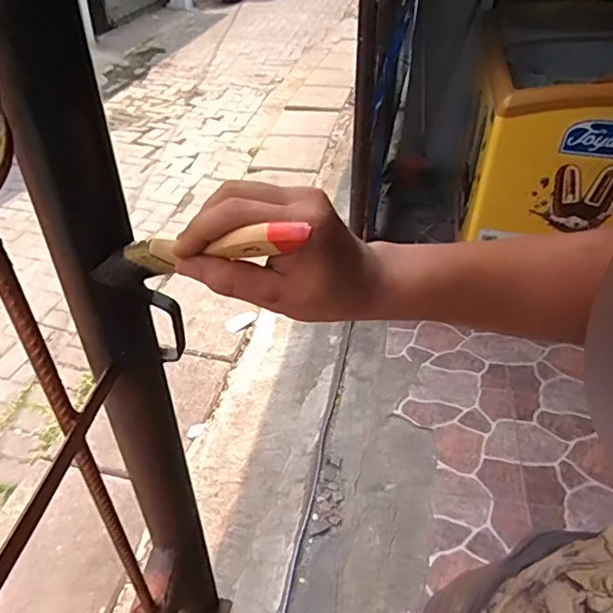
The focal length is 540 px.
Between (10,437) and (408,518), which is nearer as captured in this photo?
(408,518)

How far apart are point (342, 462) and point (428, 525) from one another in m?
0.302

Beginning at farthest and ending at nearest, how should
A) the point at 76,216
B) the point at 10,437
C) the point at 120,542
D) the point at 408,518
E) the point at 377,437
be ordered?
the point at 10,437 → the point at 377,437 → the point at 408,518 → the point at 120,542 → the point at 76,216

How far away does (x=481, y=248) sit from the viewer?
0.356m

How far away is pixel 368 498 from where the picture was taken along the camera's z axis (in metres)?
1.466

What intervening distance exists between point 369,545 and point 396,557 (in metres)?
0.071

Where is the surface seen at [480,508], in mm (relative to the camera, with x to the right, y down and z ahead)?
(455, 528, 1417)

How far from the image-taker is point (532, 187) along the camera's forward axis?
5.594 feet

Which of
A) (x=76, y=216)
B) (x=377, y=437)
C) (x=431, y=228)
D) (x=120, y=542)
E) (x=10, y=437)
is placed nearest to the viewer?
(x=76, y=216)

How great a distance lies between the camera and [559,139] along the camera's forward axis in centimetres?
160.8

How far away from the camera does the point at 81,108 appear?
321mm

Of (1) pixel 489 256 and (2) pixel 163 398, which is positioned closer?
(1) pixel 489 256

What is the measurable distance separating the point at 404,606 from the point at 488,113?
1428 millimetres

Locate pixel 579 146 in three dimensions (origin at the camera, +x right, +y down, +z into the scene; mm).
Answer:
(812, -477, 1615)

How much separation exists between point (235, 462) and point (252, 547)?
0.316m

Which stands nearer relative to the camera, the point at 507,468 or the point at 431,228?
the point at 507,468

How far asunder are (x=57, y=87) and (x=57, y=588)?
1.640 metres

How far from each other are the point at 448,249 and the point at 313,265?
4.27 inches

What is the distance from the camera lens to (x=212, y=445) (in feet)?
5.907

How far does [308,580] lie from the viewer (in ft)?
4.328

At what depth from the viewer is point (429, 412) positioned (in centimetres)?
168.4

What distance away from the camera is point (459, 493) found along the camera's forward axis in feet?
4.770

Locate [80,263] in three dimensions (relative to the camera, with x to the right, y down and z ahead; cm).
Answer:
(-14.9, -2.8, 35.6)
